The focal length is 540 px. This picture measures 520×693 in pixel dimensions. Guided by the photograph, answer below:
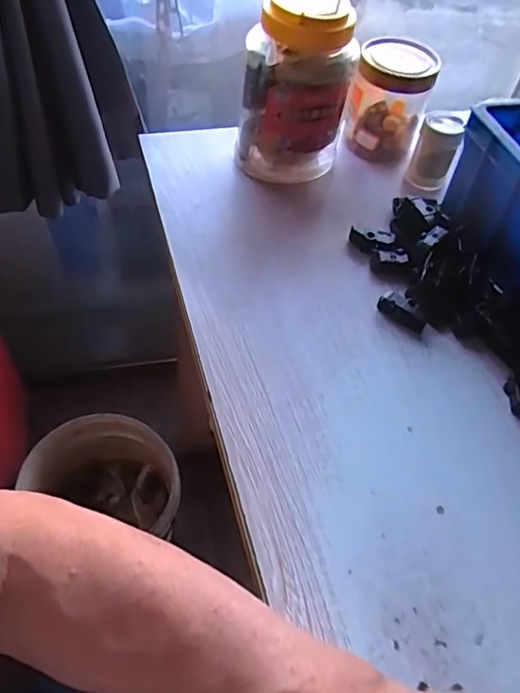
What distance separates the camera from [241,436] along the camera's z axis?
408mm

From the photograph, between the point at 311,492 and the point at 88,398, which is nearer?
the point at 311,492

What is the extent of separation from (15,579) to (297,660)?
153mm

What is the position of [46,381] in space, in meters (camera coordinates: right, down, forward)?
(-0.492, 0.080, 1.234)

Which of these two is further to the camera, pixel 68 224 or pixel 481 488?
pixel 68 224

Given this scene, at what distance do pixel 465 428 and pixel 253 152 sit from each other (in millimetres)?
366

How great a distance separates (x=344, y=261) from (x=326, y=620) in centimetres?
33.6

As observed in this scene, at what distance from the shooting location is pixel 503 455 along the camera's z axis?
0.417m

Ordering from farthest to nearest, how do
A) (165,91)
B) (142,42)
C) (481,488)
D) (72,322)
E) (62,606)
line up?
(72,322)
(165,91)
(142,42)
(481,488)
(62,606)

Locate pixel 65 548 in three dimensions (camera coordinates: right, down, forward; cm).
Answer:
(-10.4, 10.8, 28.6)

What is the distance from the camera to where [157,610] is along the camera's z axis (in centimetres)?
28.2

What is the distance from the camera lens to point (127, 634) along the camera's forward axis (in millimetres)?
276

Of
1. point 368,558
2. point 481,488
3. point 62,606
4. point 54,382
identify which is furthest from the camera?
point 54,382

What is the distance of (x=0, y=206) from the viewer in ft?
2.082

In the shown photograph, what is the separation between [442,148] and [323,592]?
46.5cm

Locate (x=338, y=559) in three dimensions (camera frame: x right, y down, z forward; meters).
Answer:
(0.052, 0.143, 0.358)

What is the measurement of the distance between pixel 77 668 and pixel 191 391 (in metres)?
0.949

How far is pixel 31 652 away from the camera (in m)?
0.288

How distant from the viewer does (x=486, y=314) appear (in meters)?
0.470

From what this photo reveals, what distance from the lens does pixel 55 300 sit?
139.9cm

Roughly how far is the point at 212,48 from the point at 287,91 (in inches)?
23.87

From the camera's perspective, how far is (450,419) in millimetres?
432

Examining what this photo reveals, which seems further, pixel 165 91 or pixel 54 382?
pixel 54 382
